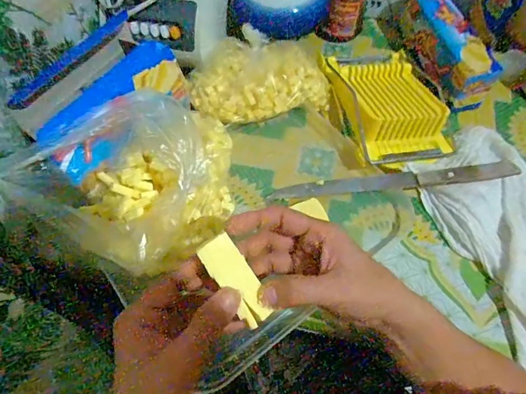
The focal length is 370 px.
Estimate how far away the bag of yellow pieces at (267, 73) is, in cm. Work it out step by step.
Edge pixels: (186, 82), (329, 83)
Real size ≈ 18.7 cm
Apparent size = √((329 - 186)² + (83 - 82)²) = 143 px
Distance = focal length × real size / apparent size = 370 × 18.7 / 143 = 48.4 cm
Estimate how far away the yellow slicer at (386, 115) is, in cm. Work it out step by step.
Edge pixels: (321, 56), (452, 152)
Real size ≈ 20.9 cm
Apparent size = √((452 - 321)² + (152 - 56)²) = 162 px
Distance = focal length × real size / apparent size = 370 × 20.9 / 162 = 47.7 cm
